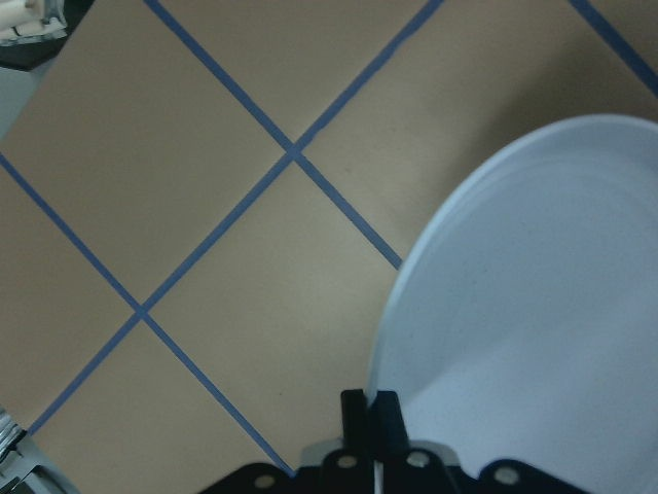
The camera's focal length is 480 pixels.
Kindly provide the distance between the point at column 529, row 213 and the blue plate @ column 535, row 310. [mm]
48 millimetres
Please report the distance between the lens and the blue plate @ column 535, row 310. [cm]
21.7 centimetres
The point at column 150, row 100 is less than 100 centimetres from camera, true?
yes
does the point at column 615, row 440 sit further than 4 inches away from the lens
yes
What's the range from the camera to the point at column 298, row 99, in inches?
16.3 inches
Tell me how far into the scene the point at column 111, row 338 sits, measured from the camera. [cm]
50.9 centimetres
